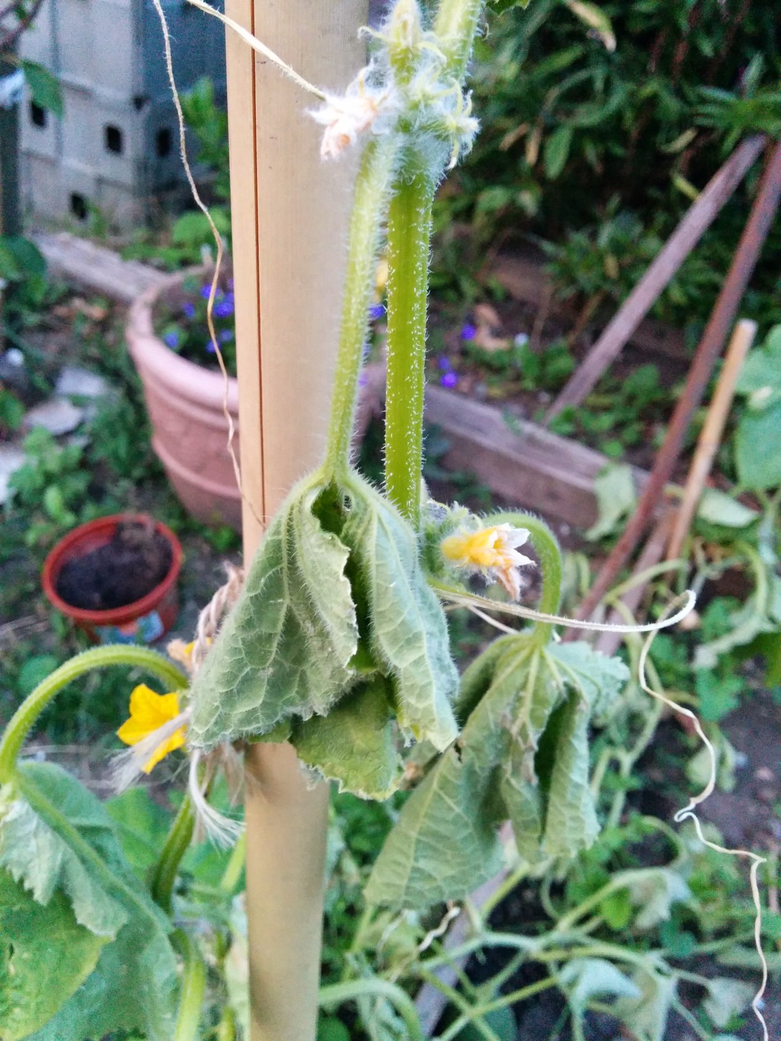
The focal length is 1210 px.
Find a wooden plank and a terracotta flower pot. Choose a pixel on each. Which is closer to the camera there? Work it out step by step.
Wooden plank: pixel (520, 457), depth: about 195.2 cm
Terracotta flower pot: pixel (185, 415), depth: about 176.9 cm
Compare the depths: 176.9 < 195.2
Closer: terracotta flower pot
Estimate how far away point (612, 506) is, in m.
1.818
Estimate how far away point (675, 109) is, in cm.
191.9
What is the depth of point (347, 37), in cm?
83.4
